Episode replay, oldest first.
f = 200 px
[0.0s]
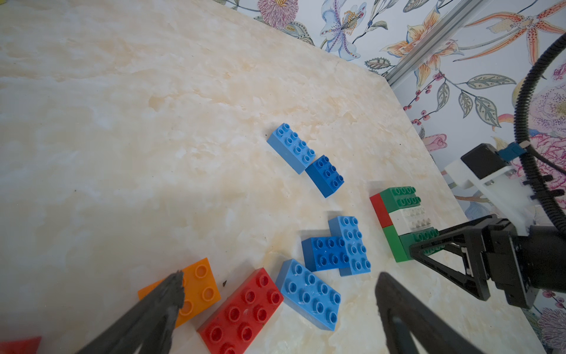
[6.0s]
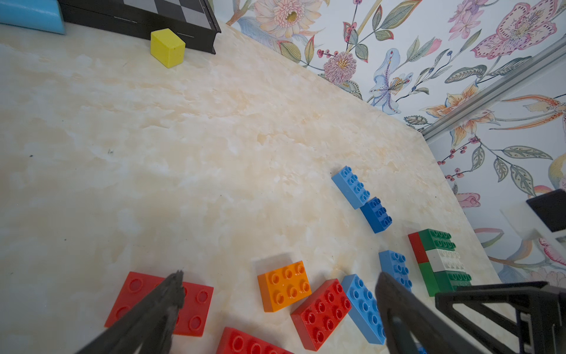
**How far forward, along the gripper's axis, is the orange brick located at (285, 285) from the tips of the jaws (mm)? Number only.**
63

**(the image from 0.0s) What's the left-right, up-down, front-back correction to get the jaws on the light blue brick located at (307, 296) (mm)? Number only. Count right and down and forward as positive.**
[+25, +87, +52]

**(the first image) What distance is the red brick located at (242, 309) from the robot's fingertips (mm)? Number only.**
80

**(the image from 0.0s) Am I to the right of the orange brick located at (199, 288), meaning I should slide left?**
yes

